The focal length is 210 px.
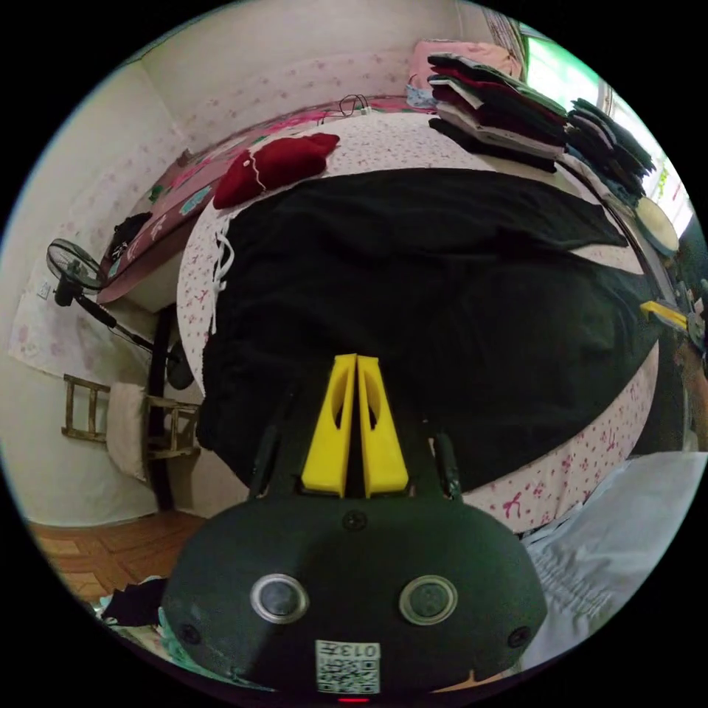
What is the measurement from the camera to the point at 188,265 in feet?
0.961

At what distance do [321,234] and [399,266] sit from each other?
0.105m

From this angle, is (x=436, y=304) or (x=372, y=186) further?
(x=372, y=186)

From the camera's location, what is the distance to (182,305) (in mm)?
262

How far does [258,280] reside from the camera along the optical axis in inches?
8.75

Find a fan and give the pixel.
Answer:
(70, 268)

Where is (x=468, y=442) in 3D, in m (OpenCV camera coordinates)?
(0.098, 0.072, 0.157)

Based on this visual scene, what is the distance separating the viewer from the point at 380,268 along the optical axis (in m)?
0.207

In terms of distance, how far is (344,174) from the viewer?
30.4 centimetres

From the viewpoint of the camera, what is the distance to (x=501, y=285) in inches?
7.50

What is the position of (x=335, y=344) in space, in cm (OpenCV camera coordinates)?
(-1.9, -1.3, 18.8)

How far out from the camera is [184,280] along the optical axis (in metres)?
0.281

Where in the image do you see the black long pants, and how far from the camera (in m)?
(442,295), 0.192 m

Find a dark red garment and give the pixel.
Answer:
(276, 166)

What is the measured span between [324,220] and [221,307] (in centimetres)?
16.8

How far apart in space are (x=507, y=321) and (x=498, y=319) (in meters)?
0.011

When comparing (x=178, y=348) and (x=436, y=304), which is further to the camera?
(x=178, y=348)

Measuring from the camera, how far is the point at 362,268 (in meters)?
0.211

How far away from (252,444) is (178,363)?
139.3 cm
